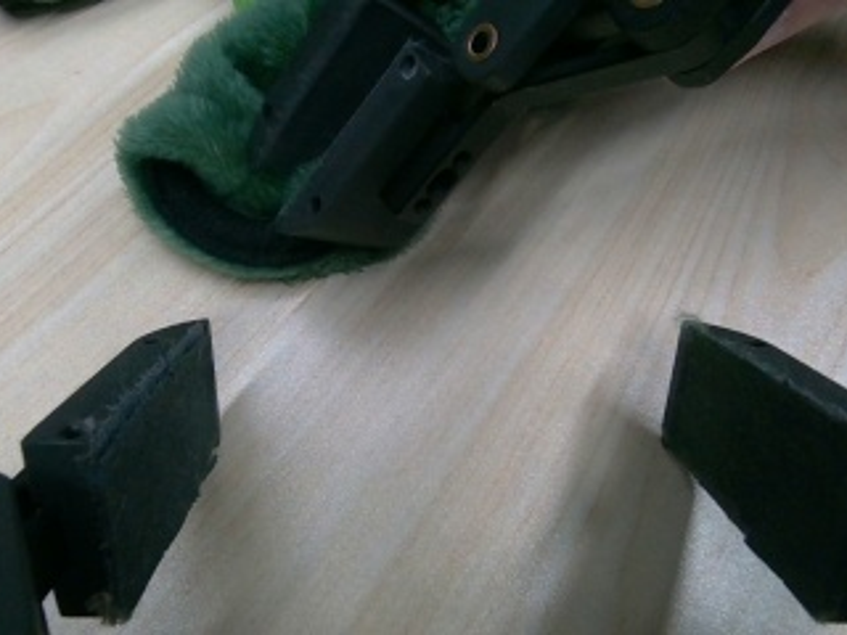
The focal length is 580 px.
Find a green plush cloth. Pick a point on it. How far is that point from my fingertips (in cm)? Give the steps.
Where the fingertips would meet: at (444, 350), depth ≈ 11.2 cm
Green plush cloth: at (210, 202), depth ≈ 11.3 cm
Forward = object depth − fingertip depth = 11.3 − 11.2 = 0.1 cm
Right of the fingertips ≈ -4.6 cm
Down from the fingertips ≈ -2.9 cm
Distance = √(forward² + right² + down²) = √(0.1² + (-4.6)² + (-2.9)²) = 5.4 cm
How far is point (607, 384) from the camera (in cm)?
10.7
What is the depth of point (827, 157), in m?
0.134
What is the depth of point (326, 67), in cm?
9.7
